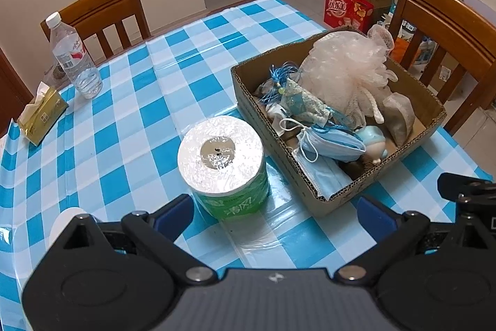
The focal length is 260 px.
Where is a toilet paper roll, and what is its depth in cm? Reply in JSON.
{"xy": [223, 162], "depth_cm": 27.5}
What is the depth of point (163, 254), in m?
0.066
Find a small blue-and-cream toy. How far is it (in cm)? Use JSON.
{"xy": [375, 141], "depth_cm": 33.7}
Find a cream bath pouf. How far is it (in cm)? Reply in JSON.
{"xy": [345, 71], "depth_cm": 34.1}
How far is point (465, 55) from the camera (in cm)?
52.6
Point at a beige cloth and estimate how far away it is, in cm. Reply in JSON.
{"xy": [401, 117], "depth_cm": 35.6}
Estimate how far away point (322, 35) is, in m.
0.440
